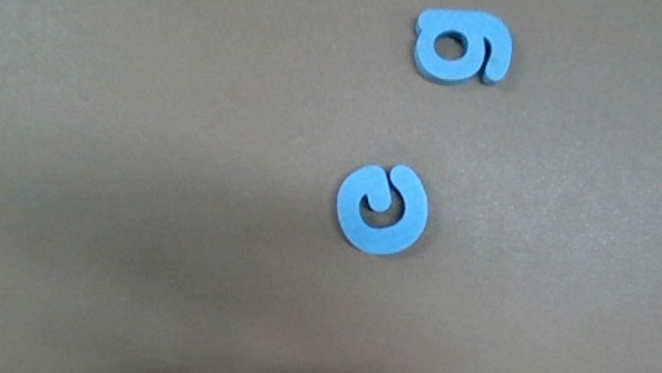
Could you tell me the width of the small blue letter seen at <483, 37>? [centimetres] Leave out the unit. 3.3
